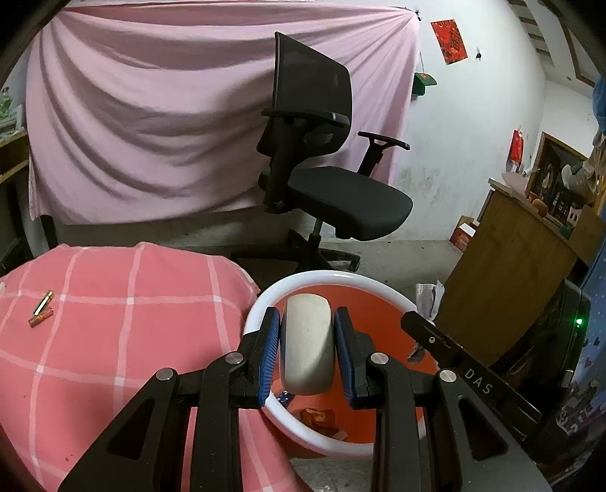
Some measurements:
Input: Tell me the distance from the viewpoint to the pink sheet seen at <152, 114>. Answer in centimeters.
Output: 59.5 centimetres
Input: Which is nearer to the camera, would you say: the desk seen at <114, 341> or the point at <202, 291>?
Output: the desk seen at <114, 341>
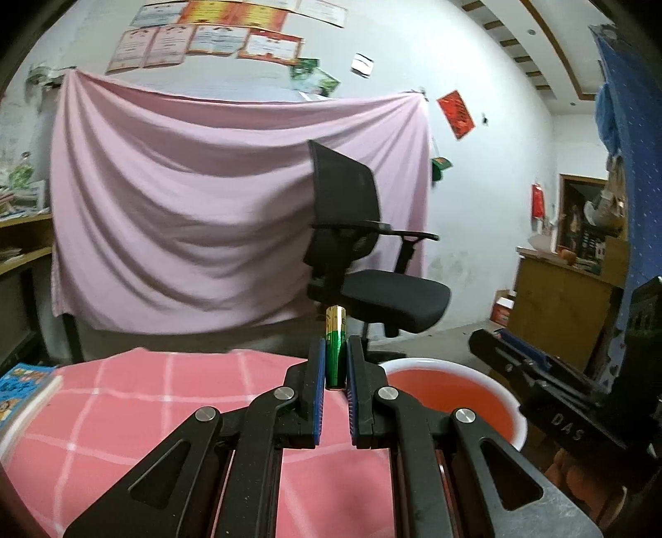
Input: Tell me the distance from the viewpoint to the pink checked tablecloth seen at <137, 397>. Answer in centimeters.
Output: 20.6 centimetres
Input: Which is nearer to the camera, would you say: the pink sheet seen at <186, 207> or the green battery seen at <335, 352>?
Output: the green battery
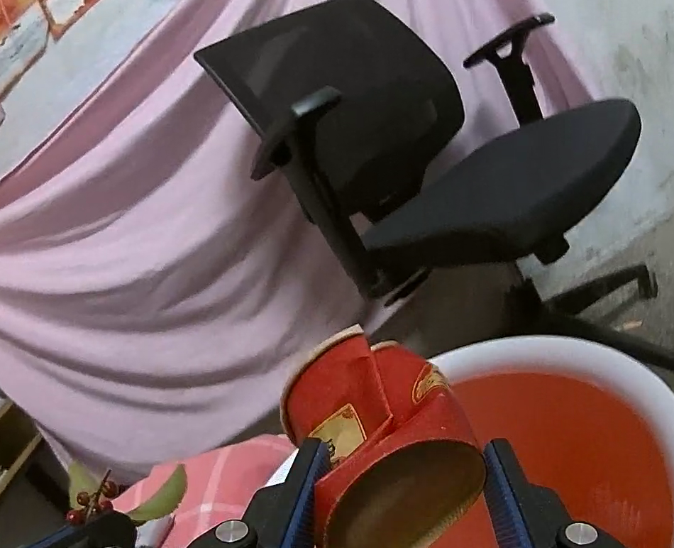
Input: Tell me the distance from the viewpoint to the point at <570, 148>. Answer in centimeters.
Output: 51.7 centimetres
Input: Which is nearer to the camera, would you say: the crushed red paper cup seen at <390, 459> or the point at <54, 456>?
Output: the crushed red paper cup seen at <390, 459>
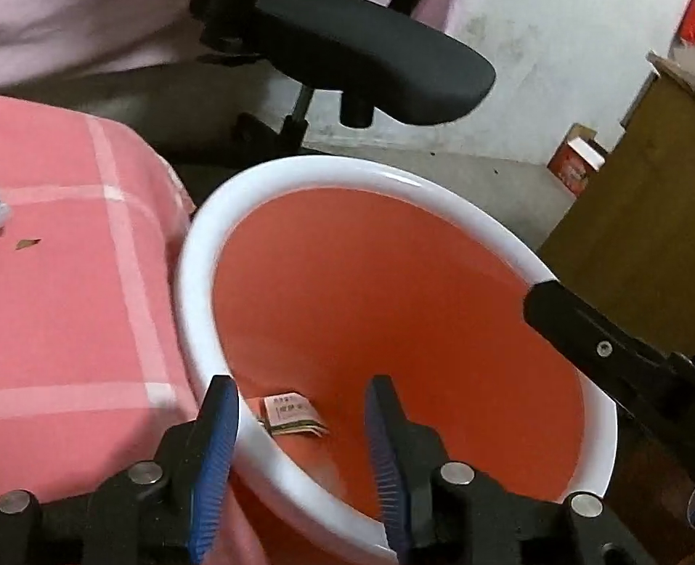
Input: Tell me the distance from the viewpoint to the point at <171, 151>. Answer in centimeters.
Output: 104.9 centimetres
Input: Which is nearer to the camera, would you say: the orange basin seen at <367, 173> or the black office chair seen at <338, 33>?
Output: the orange basin
